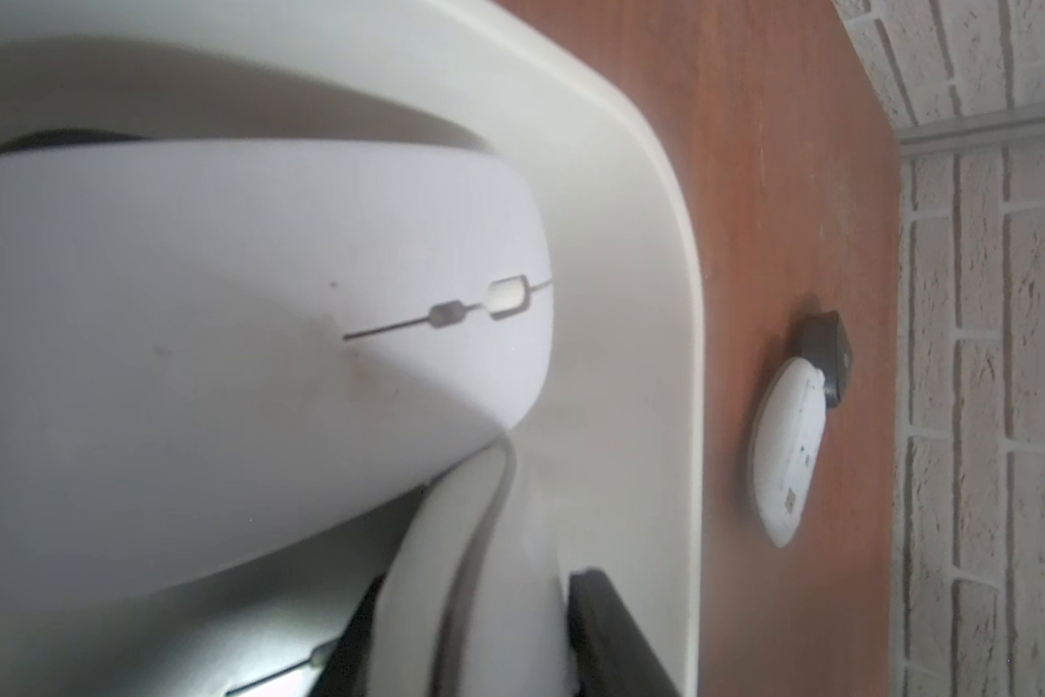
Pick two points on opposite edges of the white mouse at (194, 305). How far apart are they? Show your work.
Actual span: about 5.4 cm
Edges: (178, 141), (221, 568)
Span in pixels = sqrt((221 - 178)^2 + (568 - 141)^2) = 429 px
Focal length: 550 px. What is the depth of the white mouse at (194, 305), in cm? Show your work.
Depth = focal length * actual span / span in pixels = 550 * 5.4 / 429 = 6.9 cm
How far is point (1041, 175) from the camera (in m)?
0.651
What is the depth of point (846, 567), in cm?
49.8
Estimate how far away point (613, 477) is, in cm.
14.7
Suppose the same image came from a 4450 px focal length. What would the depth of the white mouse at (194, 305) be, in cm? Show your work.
Depth = focal length * actual span / span in pixels = 4450 * 5.4 / 429 = 56.0 cm
